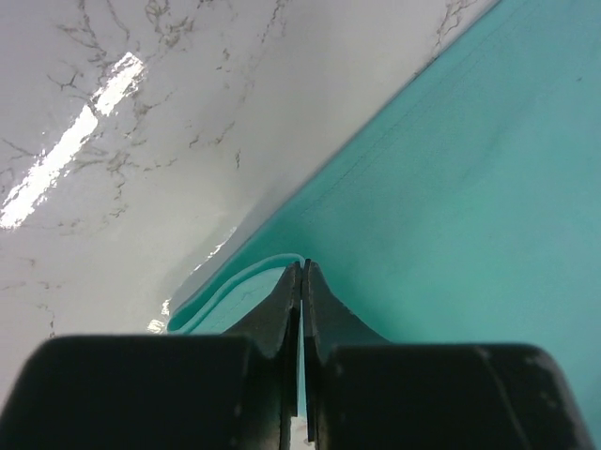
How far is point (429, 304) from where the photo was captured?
0.255 m

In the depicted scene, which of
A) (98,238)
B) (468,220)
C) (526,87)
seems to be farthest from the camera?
(468,220)

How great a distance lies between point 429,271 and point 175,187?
0.166 metres

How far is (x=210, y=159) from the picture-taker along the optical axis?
0.172m

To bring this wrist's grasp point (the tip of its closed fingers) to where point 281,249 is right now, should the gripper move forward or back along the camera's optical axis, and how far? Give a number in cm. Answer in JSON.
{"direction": "forward", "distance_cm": 5.3}

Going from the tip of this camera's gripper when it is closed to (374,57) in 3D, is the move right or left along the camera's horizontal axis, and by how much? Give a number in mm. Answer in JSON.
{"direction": "right", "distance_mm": 34}

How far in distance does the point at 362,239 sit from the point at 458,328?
0.121 m

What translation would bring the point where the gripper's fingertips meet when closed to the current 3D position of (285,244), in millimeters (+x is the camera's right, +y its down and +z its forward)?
(-10, -9, 53)

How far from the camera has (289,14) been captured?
15.7 cm

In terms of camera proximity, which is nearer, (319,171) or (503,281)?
(319,171)

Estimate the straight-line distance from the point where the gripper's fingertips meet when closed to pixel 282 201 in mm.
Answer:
53

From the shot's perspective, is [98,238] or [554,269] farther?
[554,269]

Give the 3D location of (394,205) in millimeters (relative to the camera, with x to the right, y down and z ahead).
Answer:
(51, -12, 213)

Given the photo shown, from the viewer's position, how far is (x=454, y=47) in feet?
0.604

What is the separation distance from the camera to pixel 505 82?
20.0 cm

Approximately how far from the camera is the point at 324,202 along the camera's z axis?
198mm

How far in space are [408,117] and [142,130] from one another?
0.130 m

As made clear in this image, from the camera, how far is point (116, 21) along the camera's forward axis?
0.464 ft

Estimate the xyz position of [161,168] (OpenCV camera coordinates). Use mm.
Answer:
(-66, -27, 167)

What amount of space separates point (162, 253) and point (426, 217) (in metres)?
0.151

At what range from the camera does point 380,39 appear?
17.3 centimetres

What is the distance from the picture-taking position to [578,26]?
0.200 m

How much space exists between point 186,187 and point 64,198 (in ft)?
0.171

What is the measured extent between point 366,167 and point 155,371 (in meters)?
0.177

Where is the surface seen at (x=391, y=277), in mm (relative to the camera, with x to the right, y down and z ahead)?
(55, 32, 236)

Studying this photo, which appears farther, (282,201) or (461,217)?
(461,217)

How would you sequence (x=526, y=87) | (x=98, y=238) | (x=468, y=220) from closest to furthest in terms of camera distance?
(x=98, y=238)
(x=526, y=87)
(x=468, y=220)
